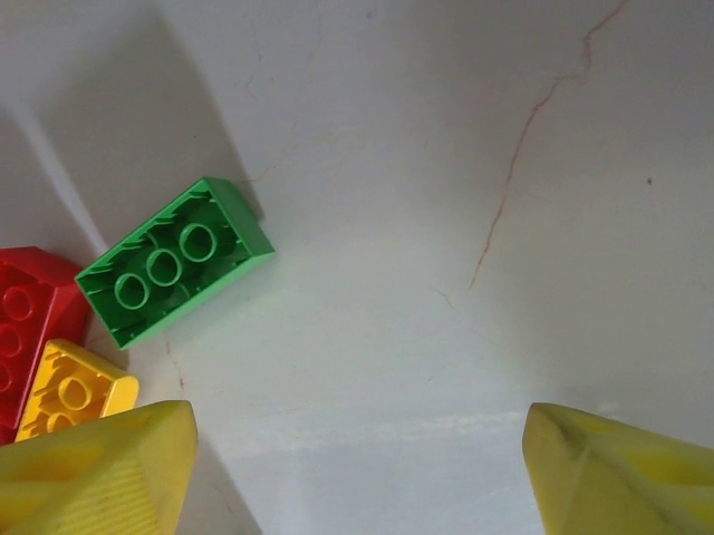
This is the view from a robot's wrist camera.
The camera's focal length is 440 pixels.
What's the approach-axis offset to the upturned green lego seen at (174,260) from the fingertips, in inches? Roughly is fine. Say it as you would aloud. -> Three inches
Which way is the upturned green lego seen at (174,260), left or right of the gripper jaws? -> Left
